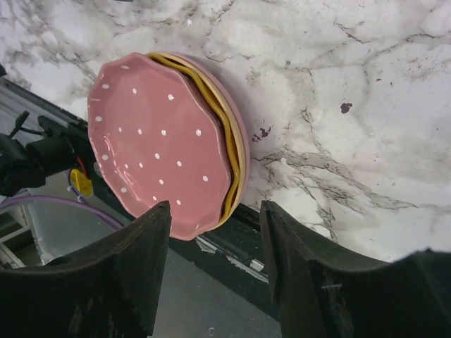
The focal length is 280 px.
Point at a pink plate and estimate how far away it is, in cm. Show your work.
Location: (157, 140)
Edge pixels: (105, 65), (213, 227)
Size in pixels = √((213 - 105)² + (227 - 65)²) = 195 px
True size ≈ 19.2 cm
Depth = focal length · true size / size in pixels = 280 · 19.2 / 195 = 27.6 cm
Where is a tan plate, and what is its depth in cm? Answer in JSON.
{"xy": [235, 128], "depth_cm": 23.6}
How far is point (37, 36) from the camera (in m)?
0.432
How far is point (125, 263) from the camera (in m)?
0.085
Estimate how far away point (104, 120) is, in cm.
32.0
